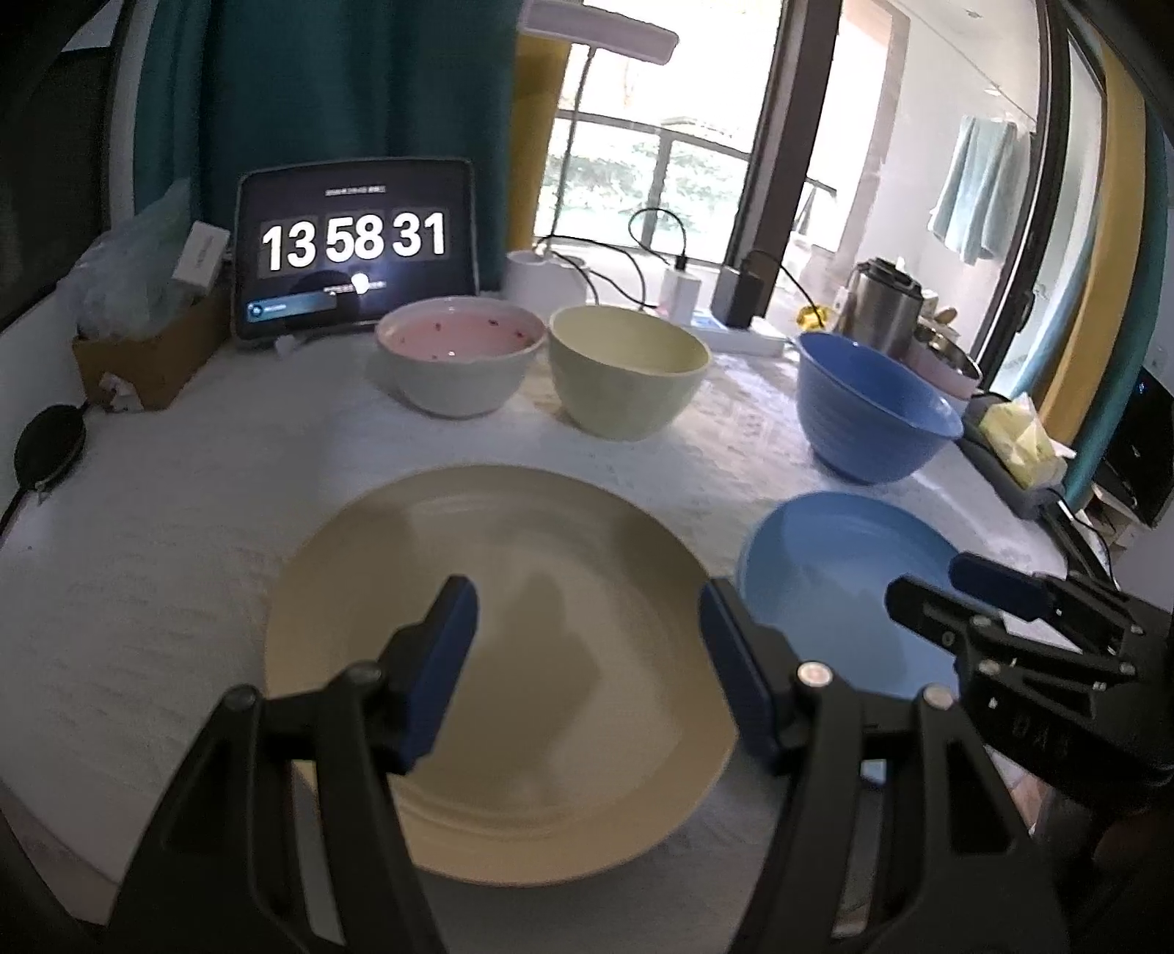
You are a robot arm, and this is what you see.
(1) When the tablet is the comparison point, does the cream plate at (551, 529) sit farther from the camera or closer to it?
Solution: closer
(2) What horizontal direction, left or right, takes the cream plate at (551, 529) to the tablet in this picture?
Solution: left
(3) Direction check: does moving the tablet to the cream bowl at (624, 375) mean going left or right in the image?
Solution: right
